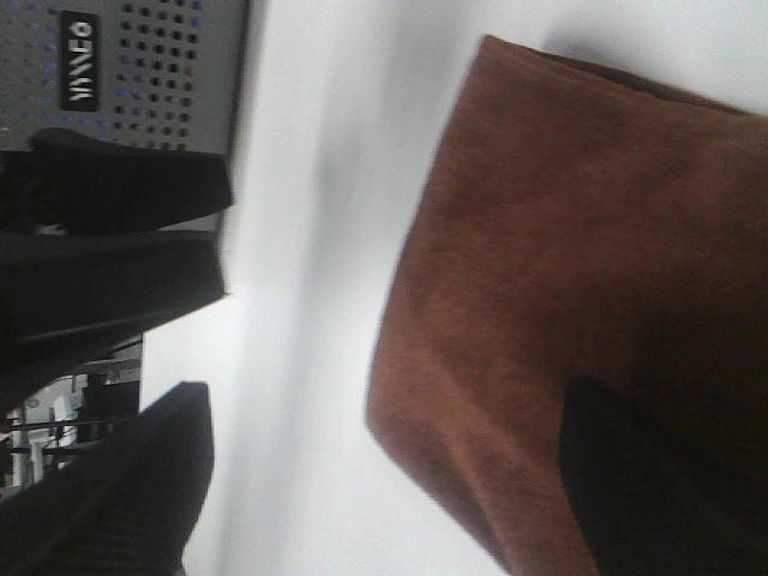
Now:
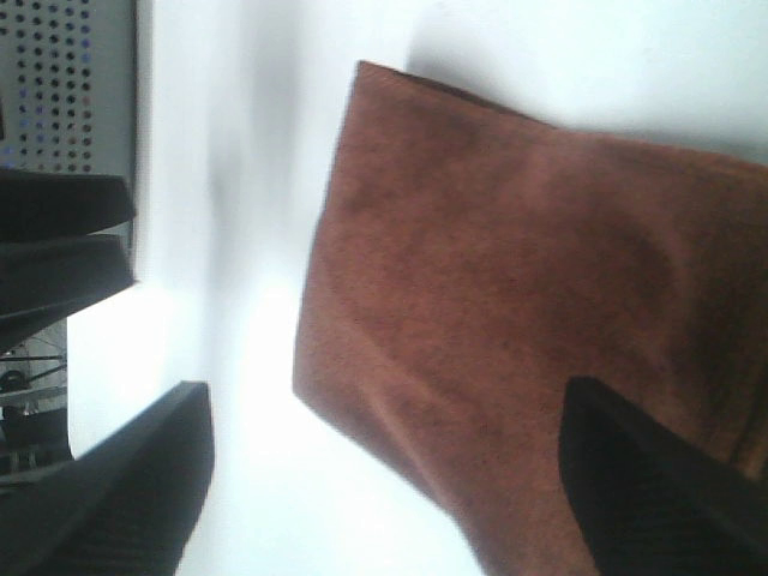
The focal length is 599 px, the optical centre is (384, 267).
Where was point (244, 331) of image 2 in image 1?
[342, 348]
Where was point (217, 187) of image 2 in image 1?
[326, 174]
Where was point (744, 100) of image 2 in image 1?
out of view
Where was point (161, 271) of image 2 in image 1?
[250, 265]
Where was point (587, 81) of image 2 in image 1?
out of view
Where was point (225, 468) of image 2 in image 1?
[303, 502]
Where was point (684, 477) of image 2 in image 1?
on the gripper
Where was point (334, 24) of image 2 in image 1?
out of view
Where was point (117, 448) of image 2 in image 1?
on the gripper
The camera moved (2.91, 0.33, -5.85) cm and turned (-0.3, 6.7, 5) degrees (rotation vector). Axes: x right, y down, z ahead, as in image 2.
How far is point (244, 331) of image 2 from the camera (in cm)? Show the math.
In image 1: (342, 348)
Lens distortion: small
Corrected for the turn = (342, 348) rotated by (0.3, -6.7, -5) degrees = (278, 352)
Parallax in x = 278 − 244 = 34 px
Pixels from centre = 278 − 384 = -106 px
Depth = (focal length × move right − pixels from centre × move ahead) / parallax = (599 × 2.91 − (-106) × (-5.85)) / 34 = (1743.09 − 620.1) / 34 = 1122.99 / 34 = 33.0 cm
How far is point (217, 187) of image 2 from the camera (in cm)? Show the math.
In image 1: (326, 174)
Lens distortion: small
Corrected for the turn = (326, 174) rotated by (0.3, -6.7, -5) degrees = (246, 178)
Parallax in x = 246 − 217 = 29 px
Pixels from centre = 246 − 384 = -138 px
Depth = (focal length × move right − pixels from centre × move ahead) / parallax = (599 × 2.91 − (-138) × (-5.85)) / 29 = (1743.09 − 807.3) / 29 = 935.79 / 29 = 32.3 cm
